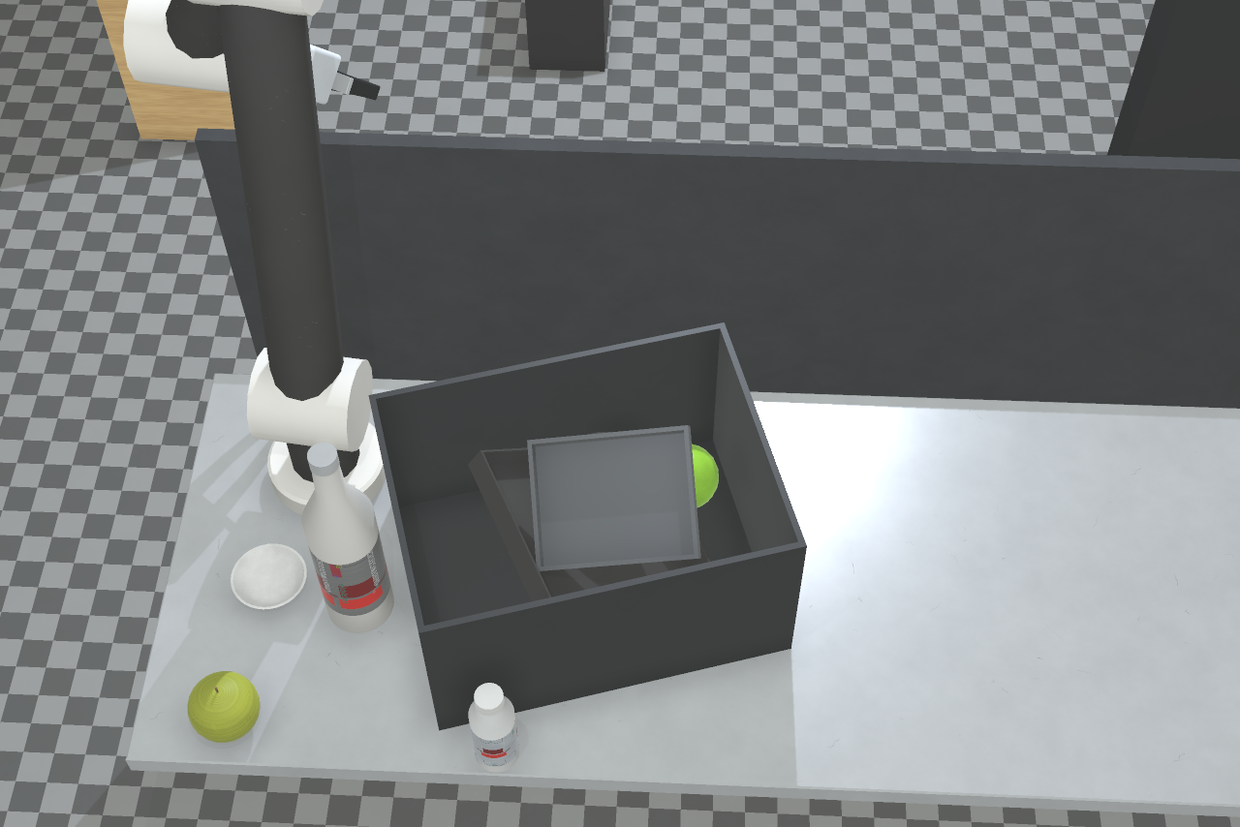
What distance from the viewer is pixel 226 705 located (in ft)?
6.019

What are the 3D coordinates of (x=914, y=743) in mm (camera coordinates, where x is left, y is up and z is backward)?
(-318, -356, -1877)

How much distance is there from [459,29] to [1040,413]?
1870 mm

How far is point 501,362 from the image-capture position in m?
2.419

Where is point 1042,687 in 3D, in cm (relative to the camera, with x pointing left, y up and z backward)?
(-46.5, -30.1, -191.5)

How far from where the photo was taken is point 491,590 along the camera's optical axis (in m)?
1.988

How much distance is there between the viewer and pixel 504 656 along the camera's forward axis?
5.878 ft

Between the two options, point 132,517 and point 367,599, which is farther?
point 132,517

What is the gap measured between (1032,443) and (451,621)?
30.99 inches

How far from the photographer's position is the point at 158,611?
2802mm

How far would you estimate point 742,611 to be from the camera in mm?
1844

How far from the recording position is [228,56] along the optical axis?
5.378ft

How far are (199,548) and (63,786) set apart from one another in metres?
0.806

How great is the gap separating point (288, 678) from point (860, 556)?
66.4 cm

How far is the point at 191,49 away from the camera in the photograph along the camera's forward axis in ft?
5.657

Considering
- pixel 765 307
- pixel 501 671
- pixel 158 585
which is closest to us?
pixel 501 671

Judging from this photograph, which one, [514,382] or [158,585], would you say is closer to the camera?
[514,382]
